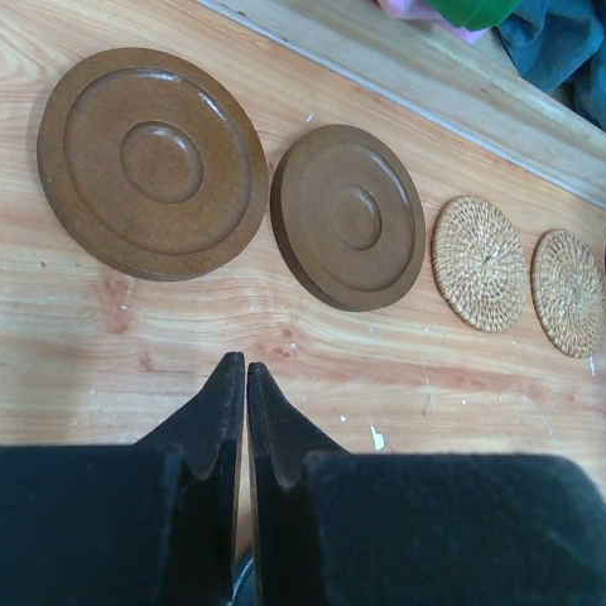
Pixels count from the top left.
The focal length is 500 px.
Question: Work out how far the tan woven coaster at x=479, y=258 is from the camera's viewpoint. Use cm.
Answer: 34.2 cm, roughly.

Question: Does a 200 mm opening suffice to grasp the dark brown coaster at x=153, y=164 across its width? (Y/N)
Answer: Y

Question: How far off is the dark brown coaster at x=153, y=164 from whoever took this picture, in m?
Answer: It's roughly 0.227 m from the lens.

